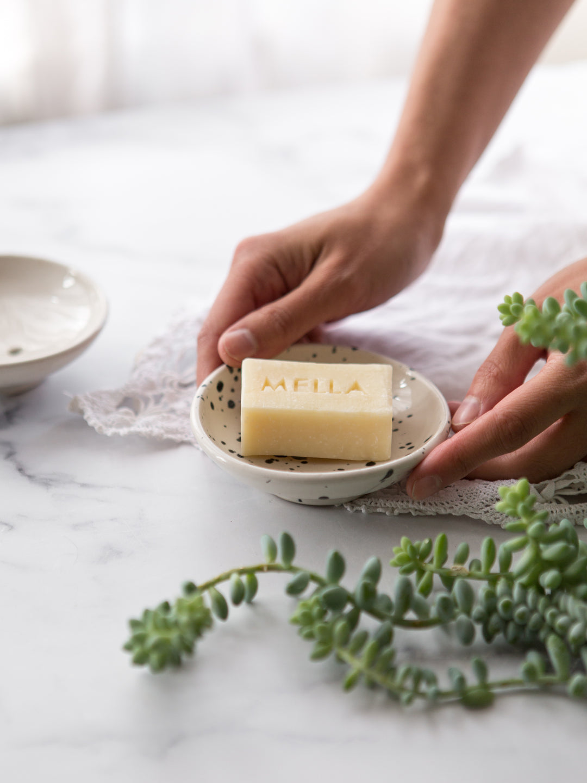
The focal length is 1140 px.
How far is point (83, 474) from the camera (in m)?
0.57
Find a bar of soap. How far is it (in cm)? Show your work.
Location: (316, 409)
Edges: (241, 402), (391, 416)
Apparent span = sqrt((391 - 241)**2 + (416 - 402)**2) = 151 px
Actual span ~ 7.2 cm
Distance = focal length * actual span / apparent span = 1140 * 7.2 / 151 = 54.4 cm
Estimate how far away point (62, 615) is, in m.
0.49
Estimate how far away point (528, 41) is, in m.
0.68
